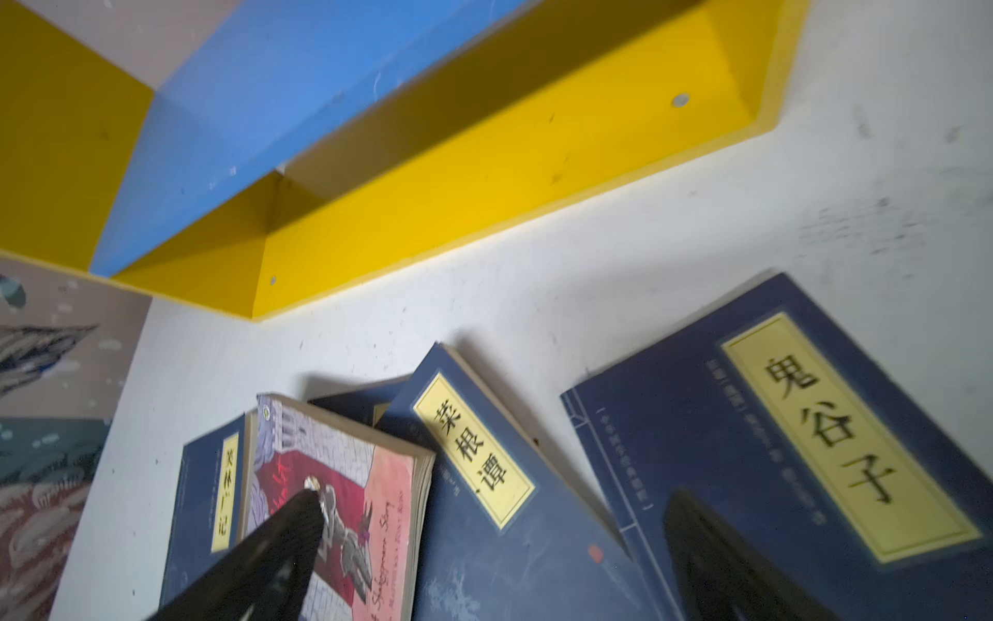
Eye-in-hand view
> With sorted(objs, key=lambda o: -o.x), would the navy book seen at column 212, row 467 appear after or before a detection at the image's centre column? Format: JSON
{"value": "after"}
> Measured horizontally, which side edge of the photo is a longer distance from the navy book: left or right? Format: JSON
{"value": "right"}
